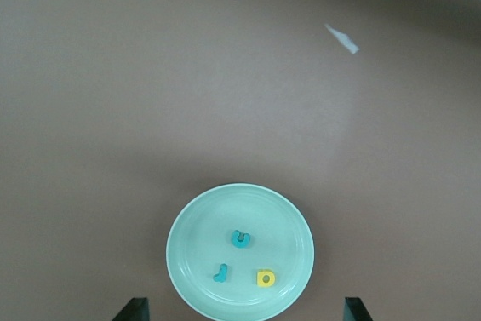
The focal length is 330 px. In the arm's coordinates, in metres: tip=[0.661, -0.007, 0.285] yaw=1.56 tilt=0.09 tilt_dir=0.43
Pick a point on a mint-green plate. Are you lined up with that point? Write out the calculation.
Mint-green plate: pixel (251, 209)
Where the gripper would land: (252, 191)
Offset right in the picture ≈ -0.002 m
Offset up in the picture ≈ -0.029 m
Picture right, in the arm's axes = (cos(yaw), sin(yaw)) = (cos(1.56), sin(1.56)) = (0.011, 1.000)
Picture up, in the arm's axes = (-sin(yaw), cos(yaw)) = (-1.000, 0.011)
Move = offset right × picture right + offset up × picture up = -0.002 × (0.011, 1.000) + (-0.029) × (-1.000, 0.011) = (0.029, -0.002) m
Target = tip + move = (0.661, -0.007) + (0.029, -0.002) = (0.690, -0.009) m
Distance to move = √(0.029² + (-0.002)²) = 0.029 m
Lined up (within 0.02 m)? 0.029 ≥ 0.02, so no
